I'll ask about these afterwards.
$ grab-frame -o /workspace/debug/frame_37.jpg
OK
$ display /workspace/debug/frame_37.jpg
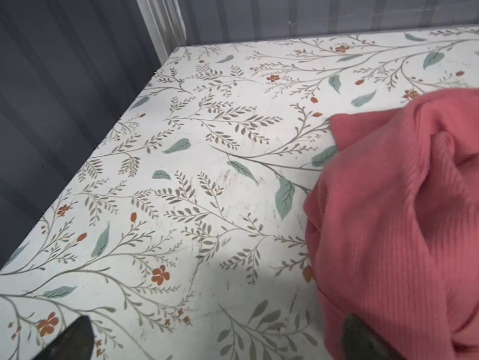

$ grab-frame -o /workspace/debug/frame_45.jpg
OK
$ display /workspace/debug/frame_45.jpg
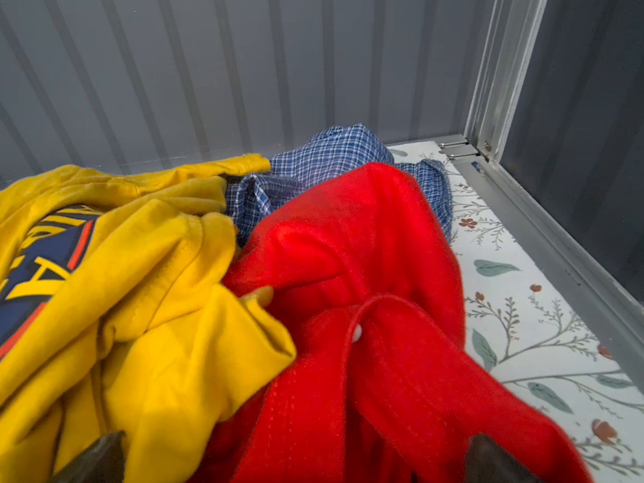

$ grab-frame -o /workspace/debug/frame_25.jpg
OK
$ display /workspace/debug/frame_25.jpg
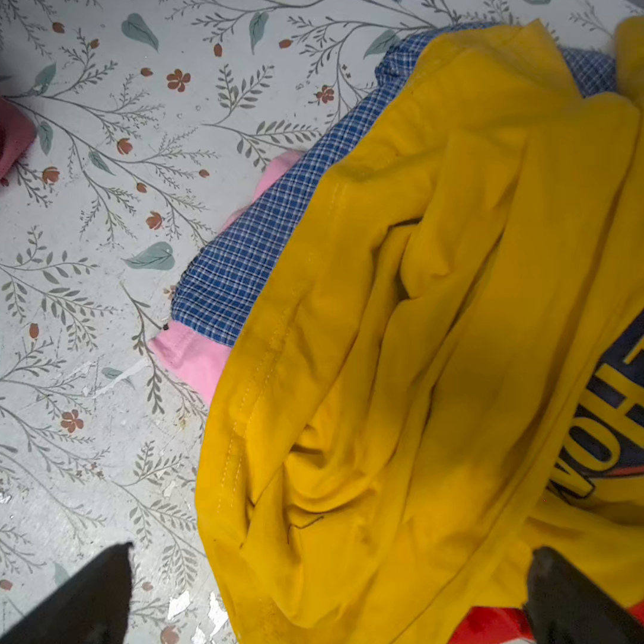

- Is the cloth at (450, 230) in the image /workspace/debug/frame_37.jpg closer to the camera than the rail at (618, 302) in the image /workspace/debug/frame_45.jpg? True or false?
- true
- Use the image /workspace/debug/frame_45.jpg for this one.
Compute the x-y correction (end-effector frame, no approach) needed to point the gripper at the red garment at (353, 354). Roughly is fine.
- 21 mm right and 4 mm up
